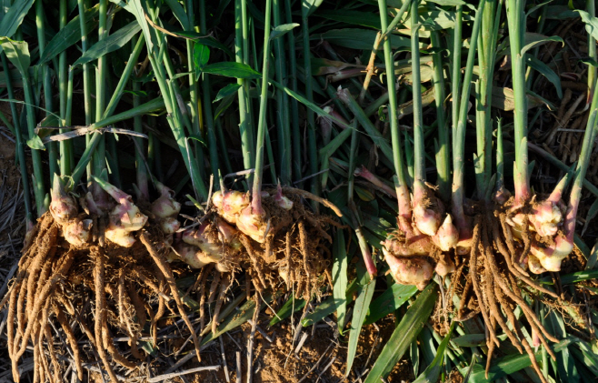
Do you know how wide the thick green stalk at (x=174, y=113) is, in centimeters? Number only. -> 1.2
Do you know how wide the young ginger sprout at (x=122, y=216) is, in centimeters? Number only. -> 2.9
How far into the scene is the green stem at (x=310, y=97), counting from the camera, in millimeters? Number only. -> 735
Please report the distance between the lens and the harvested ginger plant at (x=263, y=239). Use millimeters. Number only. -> 692
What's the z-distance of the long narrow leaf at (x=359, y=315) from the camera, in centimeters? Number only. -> 74.3
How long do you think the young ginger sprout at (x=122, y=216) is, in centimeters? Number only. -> 6.3
